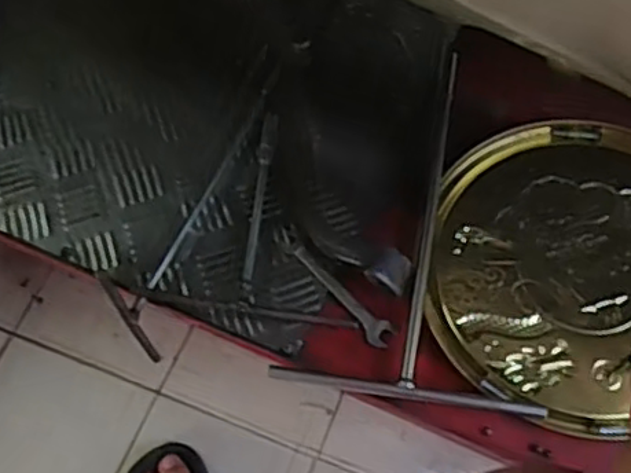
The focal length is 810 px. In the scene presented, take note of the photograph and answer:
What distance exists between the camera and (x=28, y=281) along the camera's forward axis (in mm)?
1016

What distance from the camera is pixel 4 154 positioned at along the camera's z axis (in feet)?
2.367

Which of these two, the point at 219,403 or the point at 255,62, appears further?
the point at 219,403

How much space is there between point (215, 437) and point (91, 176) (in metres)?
0.357

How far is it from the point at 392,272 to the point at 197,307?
0.517ft

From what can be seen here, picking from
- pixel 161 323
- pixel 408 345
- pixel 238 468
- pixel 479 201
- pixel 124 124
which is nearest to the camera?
pixel 408 345

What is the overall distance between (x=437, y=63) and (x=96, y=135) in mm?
304

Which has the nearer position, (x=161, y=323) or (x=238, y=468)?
(x=238, y=468)

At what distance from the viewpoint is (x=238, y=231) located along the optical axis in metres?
0.664

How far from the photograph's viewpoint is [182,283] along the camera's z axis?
65.1 centimetres

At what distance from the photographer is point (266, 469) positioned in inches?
34.92

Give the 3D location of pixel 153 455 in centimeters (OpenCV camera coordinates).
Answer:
(-17.8, 24.1, 90.1)

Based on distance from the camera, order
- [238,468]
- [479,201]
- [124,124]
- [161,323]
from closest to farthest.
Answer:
1. [479,201]
2. [124,124]
3. [238,468]
4. [161,323]

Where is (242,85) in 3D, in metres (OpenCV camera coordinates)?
(-0.063, -0.131, 0.709)

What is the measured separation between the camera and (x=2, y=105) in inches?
29.26

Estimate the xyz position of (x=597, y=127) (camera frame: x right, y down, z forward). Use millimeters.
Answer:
(242, -94, 691)

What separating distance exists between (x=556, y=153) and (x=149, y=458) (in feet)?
1.783

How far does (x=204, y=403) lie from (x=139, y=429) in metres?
0.079

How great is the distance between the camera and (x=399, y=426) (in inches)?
36.02

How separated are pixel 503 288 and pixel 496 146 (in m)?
0.131

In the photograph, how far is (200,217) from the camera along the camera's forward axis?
2.209 feet

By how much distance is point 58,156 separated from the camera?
717mm

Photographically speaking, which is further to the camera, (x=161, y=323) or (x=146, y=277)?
(x=161, y=323)
